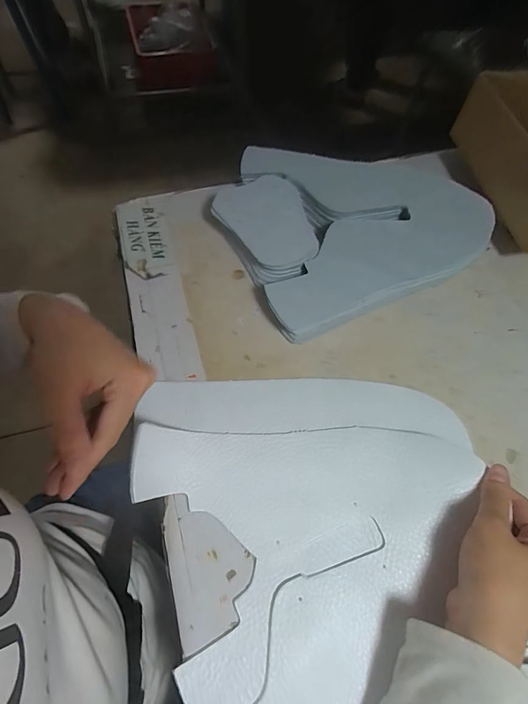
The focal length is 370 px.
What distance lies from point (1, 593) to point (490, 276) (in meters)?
0.50

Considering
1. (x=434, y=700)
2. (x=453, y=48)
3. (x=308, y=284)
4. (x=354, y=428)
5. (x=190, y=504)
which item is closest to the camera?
(x=434, y=700)

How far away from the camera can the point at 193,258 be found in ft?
1.34

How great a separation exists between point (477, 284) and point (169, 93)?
2.11 metres

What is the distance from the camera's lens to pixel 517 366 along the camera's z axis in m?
0.37

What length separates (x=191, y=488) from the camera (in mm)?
293

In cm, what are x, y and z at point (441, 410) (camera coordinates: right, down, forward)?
(15.9, 5.2, 33.4)

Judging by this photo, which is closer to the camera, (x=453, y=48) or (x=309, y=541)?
(x=309, y=541)

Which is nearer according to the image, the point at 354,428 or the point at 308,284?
the point at 354,428

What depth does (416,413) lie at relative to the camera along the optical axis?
0.33 meters

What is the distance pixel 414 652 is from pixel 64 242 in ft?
6.01

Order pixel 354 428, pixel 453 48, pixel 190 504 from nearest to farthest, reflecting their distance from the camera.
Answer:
pixel 190 504 → pixel 354 428 → pixel 453 48

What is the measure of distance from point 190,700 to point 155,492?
12.7 cm

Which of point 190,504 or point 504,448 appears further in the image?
point 504,448

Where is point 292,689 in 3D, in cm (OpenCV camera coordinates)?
(1.9, 21.7, 24.0)

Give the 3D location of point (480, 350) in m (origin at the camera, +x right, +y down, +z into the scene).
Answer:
(0.218, -0.002, 0.376)

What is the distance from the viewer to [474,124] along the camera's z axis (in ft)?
1.45

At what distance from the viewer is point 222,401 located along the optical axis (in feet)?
1.07

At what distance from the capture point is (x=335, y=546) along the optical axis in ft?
0.93

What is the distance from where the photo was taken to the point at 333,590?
0.27 meters

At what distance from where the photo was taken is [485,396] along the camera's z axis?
0.35 meters

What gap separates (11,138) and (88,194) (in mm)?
610

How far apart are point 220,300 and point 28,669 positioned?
0.30 metres
